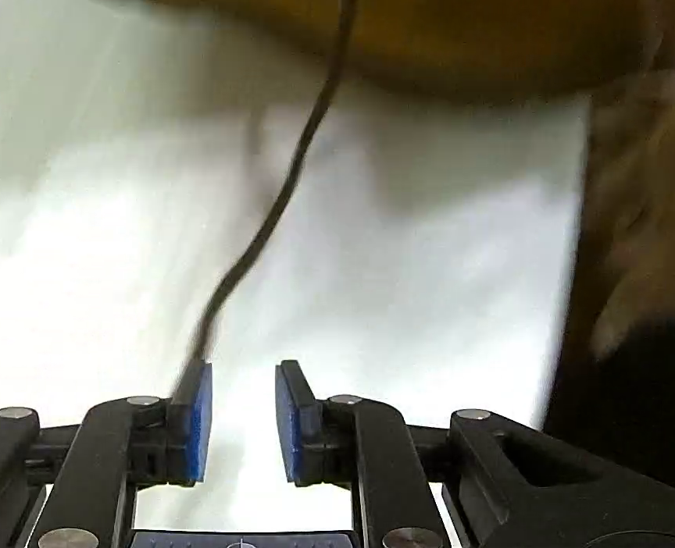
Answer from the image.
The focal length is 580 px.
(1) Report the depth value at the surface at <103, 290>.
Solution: 8.0 inches or so.
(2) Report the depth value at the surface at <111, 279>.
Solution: 8.0 inches or so.
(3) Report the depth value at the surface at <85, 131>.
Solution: 8.4 inches or so.
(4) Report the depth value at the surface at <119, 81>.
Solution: 8.6 inches or so.
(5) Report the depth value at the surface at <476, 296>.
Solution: 8.3 inches or so.
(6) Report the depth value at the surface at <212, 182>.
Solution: 8.4 inches or so.
